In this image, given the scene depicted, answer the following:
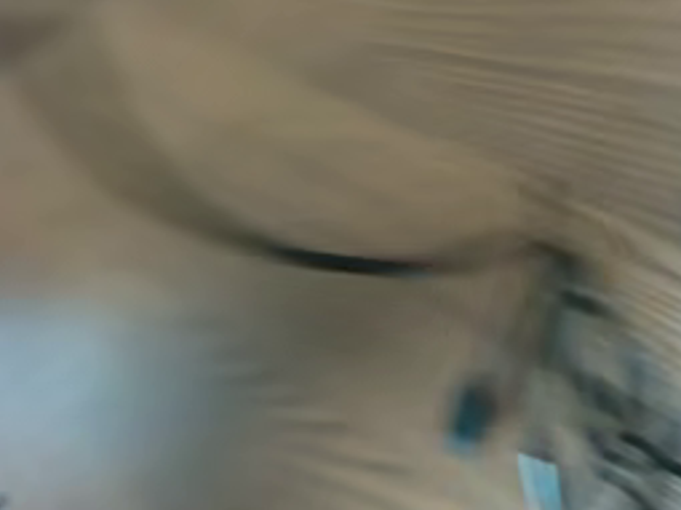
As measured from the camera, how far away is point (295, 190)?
54.2 centimetres

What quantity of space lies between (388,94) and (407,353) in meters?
0.154

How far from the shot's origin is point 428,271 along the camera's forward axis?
47.3 centimetres

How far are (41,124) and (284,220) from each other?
284 millimetres

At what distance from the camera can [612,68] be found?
1.402 feet

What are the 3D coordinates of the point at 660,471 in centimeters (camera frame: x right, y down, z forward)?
(14.4, 9.7, 38.0)

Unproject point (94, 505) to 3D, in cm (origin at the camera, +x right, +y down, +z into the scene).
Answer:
(-16.0, 16.6, 59.8)

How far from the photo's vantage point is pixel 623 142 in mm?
418

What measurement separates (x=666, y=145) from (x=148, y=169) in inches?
14.56

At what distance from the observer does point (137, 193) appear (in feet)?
2.072

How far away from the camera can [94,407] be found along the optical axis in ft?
2.023

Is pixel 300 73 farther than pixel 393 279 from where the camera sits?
Yes

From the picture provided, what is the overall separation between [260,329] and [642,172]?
249 millimetres

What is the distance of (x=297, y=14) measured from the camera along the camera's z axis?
0.570 meters

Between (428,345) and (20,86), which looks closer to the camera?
(428,345)

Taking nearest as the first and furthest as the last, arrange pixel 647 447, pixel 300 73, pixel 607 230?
pixel 647 447 < pixel 607 230 < pixel 300 73

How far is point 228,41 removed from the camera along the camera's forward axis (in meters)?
0.605

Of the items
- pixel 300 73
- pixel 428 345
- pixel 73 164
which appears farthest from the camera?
pixel 73 164

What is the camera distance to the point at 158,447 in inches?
22.59

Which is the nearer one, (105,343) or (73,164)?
(105,343)

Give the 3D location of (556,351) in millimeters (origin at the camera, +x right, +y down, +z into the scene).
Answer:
(107, 47, 420)

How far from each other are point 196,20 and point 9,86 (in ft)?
0.724

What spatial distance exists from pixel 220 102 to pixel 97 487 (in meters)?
0.270
